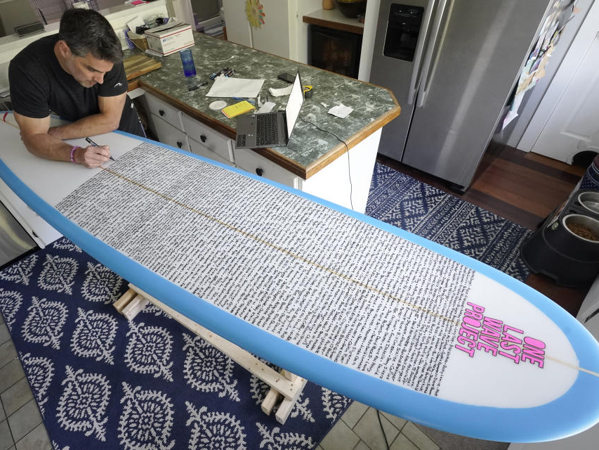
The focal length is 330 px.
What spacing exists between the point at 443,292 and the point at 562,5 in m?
2.36

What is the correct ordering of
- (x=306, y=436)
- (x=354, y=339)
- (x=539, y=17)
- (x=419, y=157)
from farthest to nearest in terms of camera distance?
(x=419, y=157) > (x=539, y=17) > (x=306, y=436) > (x=354, y=339)

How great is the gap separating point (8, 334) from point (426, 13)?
3218 millimetres

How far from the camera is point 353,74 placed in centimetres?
335

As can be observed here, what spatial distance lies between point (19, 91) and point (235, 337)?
4.86ft

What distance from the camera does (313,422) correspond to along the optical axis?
5.22 feet

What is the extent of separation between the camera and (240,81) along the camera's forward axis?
2117 millimetres

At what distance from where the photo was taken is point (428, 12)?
2118mm

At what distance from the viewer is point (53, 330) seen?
1903 mm

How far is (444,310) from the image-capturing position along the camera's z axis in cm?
93

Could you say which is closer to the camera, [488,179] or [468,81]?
[468,81]

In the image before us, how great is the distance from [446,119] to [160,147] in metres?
2.10

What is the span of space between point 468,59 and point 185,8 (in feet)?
14.8

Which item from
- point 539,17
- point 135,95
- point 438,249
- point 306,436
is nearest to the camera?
point 438,249

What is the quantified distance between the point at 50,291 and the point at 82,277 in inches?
7.8

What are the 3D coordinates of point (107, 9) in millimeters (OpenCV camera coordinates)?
(-1557, -1740, 2627)

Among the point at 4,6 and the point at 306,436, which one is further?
the point at 4,6

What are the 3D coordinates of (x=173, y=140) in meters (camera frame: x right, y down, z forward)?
(-0.90, -0.60, 2.34)

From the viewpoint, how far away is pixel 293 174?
60.0 inches

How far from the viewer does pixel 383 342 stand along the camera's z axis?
0.87m

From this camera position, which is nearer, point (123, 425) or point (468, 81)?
point (123, 425)

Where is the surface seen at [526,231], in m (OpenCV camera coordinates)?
(1.65, 0.05, 2.47)

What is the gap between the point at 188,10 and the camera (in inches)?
196
